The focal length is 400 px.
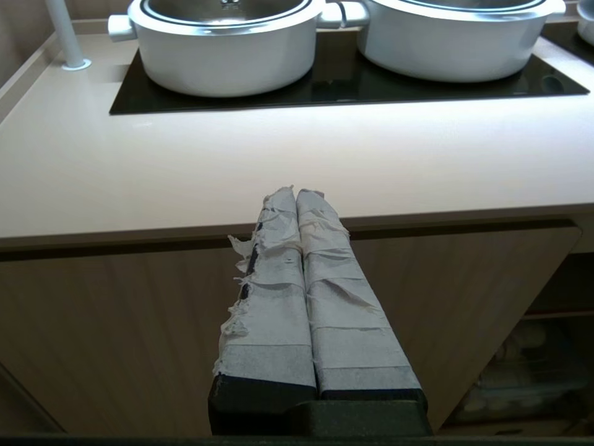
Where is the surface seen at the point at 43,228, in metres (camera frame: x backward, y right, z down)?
(-0.447, -0.297, 0.006)

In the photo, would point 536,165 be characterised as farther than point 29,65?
No

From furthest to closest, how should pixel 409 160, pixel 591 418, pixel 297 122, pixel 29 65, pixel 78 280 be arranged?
pixel 591 418 → pixel 29 65 → pixel 297 122 → pixel 409 160 → pixel 78 280

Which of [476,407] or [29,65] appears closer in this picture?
[29,65]

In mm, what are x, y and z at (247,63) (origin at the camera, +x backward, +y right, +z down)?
(-645, -81, -254)

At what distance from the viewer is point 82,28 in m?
0.943

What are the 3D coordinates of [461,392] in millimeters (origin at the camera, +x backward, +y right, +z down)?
(-864, 339, 351)

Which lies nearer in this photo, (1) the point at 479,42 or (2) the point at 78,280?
(2) the point at 78,280

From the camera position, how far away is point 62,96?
2.283 ft

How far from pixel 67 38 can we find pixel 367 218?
0.705m

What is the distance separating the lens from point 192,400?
748mm

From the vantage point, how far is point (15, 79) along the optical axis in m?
0.687

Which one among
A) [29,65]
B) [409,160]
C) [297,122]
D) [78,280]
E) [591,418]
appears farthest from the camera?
[591,418]

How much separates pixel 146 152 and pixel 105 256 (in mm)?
177

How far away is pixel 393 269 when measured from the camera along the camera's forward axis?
55.3cm

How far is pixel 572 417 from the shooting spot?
1.163 meters

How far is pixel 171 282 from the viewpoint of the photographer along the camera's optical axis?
510 millimetres

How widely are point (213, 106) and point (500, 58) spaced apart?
1.629 feet

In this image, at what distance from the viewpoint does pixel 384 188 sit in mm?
527

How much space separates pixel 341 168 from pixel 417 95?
0.892 ft

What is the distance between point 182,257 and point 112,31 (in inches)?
18.67

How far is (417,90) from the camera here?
0.747 meters

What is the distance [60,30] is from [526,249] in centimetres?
88.9
